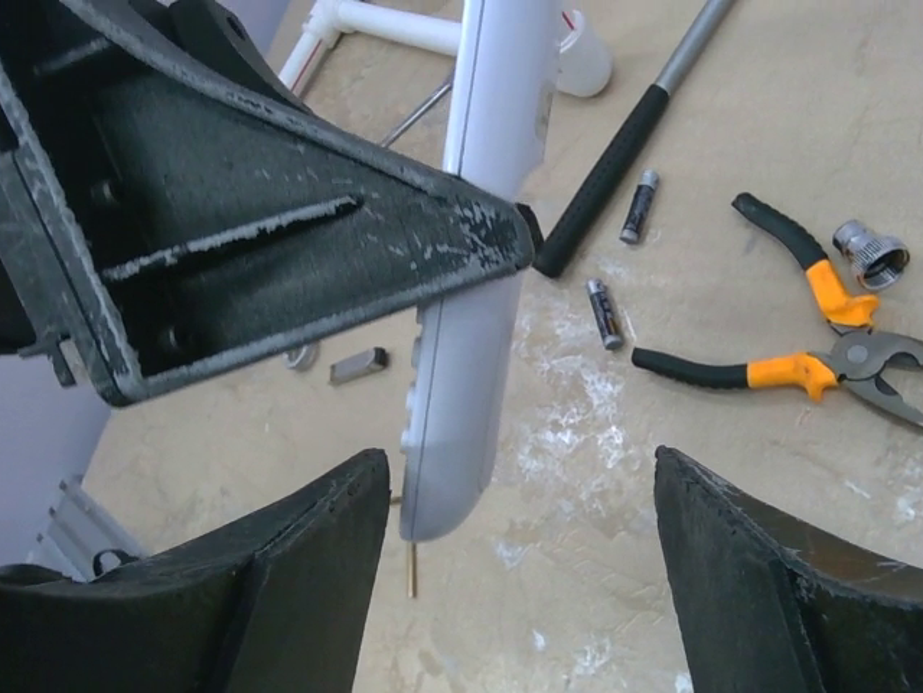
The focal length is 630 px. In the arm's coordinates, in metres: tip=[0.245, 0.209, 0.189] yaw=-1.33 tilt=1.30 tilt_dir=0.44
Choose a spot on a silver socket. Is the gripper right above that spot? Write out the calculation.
Silver socket: pixel (877, 253)
Spot straight below the gripper: (743, 542)
Error right in the image ~ 0.080 m
Error up in the image ~ 0.107 m
Image right, in the arm's axes = (cos(yaw), sin(yaw)) = (cos(-1.33), sin(-1.33)) = (0.238, -0.971)
Image up, in the arm's axes = (-sin(yaw), cos(yaw)) = (0.971, 0.238)
Move = error right * image right + error up * image up = 0.080 * (0.238, -0.971) + 0.107 * (0.971, 0.238) = (0.123, -0.052) m
Target = tip + move = (0.245, 0.209) + (0.123, -0.052) = (0.368, 0.157) m
Distance to move = sqrt(0.123**2 + (-0.052)**2) = 0.134 m
Lined up (within 0.02 m)? 0.134 >= 0.02, so no
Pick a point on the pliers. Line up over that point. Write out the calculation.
Pliers: pixel (868, 350)
Spot straight below the gripper: (743, 542)
Error right in the image ~ 0.067 m
Error up in the image ~ 0.071 m
Image right, in the arm's axes = (cos(yaw), sin(yaw)) = (cos(-1.33), sin(-1.33)) = (0.238, -0.971)
Image up, in the arm's axes = (-sin(yaw), cos(yaw)) = (0.971, 0.238)
Move = error right * image right + error up * image up = 0.067 * (0.238, -0.971) + 0.071 * (0.971, 0.238) = (0.085, -0.048) m
Target = tip + move = (0.245, 0.209) + (0.085, -0.048) = (0.330, 0.161) m
Distance to move = sqrt(0.085**2 + (-0.048)**2) = 0.098 m
Lined up to begin with (within 0.02 m)? 0.098 >= 0.02, so no
